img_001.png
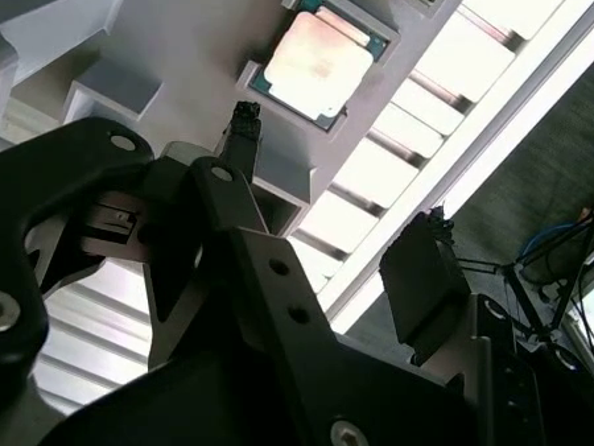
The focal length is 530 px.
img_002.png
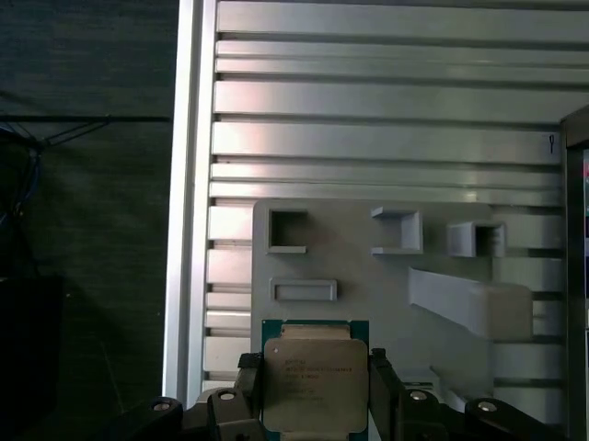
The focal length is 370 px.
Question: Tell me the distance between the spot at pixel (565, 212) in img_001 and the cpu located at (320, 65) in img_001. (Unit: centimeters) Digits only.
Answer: 125.2

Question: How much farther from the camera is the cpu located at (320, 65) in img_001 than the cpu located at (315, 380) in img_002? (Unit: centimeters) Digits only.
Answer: 10.6

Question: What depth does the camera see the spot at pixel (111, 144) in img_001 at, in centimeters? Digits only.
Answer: 10.3

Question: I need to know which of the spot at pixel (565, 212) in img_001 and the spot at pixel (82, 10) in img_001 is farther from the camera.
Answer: spot at pixel (565, 212) in img_001

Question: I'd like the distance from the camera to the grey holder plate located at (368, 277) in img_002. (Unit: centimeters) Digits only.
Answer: 32.9

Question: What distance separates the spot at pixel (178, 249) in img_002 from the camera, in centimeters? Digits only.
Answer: 33.7

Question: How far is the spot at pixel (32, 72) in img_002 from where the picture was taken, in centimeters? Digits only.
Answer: 123.5

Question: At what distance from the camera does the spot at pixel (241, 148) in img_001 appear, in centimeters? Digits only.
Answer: 13.0

